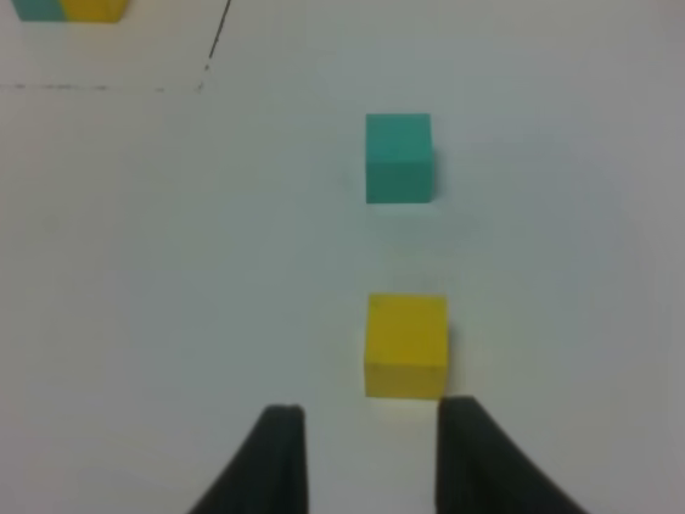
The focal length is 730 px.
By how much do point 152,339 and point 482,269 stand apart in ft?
0.592

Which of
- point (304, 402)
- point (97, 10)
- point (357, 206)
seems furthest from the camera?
point (97, 10)

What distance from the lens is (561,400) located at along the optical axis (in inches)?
13.96

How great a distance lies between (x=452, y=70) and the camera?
0.509 m

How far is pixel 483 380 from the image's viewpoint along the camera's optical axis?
36.2 cm

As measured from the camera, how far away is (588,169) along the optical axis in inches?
17.61

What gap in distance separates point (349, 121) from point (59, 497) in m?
0.280

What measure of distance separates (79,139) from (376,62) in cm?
20.7

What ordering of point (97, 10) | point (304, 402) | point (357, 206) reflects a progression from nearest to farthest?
point (304, 402) → point (357, 206) → point (97, 10)

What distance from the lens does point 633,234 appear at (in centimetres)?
41.6

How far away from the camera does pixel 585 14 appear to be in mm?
543

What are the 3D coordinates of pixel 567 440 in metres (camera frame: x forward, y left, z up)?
(0.342, -0.104, -0.084)

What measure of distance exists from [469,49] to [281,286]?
23.8 cm

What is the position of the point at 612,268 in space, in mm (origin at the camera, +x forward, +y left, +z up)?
(402, -146, -6)

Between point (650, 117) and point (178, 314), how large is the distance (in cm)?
31.9

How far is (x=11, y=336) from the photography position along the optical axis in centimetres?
38.5

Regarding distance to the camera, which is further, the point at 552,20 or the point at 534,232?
the point at 552,20

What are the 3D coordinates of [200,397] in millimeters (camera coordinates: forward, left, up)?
(360, 70, -69)

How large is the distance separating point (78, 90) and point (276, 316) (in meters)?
0.238

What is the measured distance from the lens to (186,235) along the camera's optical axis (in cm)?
42.4

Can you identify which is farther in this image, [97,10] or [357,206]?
[97,10]

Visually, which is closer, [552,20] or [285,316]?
[285,316]

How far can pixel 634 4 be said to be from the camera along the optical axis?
21.61 inches
